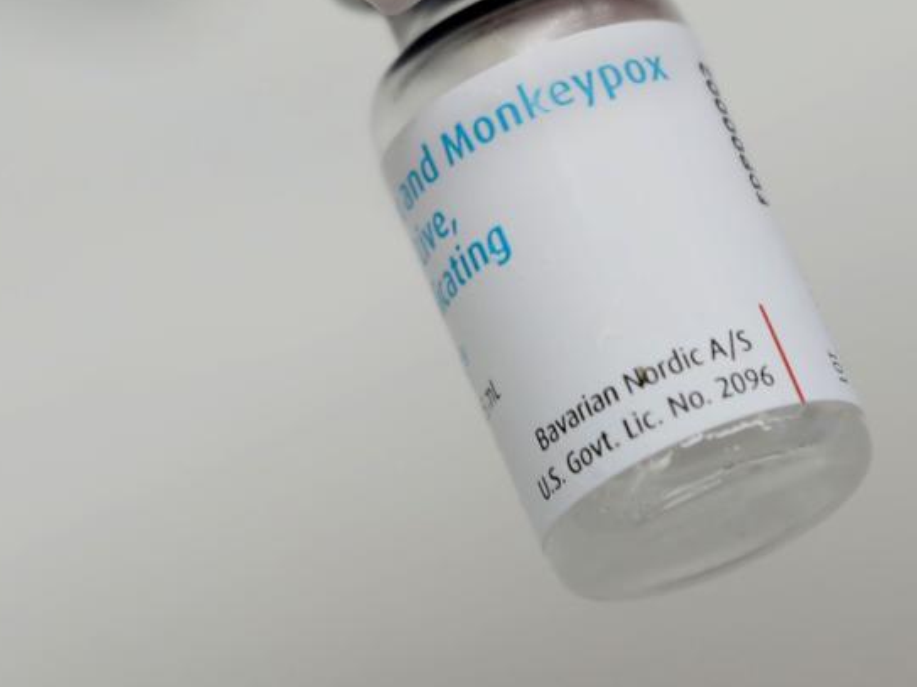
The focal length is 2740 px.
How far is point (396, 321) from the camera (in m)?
0.188
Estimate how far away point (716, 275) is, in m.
0.125
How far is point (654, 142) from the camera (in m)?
0.126
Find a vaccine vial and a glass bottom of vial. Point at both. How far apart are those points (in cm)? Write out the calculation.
Vaccine vial: at (612, 270), depth ≈ 12.4 cm
Glass bottom of vial: at (711, 500), depth ≈ 12.9 cm
Difference in the image plane ≈ 1.2 cm
Depth difference = 12.9 − 12.4 = 0.5 cm
Total distance = √(difference in the image plane² + depth difference²) = √(1.2² + 0.5²) = 1.3 cm
